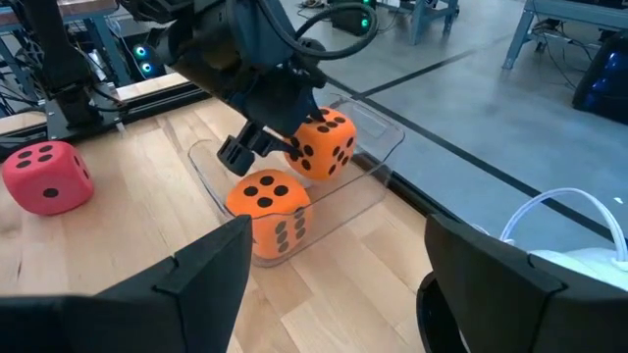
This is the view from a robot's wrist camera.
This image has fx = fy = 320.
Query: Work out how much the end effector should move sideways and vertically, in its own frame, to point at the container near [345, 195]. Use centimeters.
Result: right by 3.1; down by 10.9
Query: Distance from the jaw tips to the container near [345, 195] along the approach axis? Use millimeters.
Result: 274
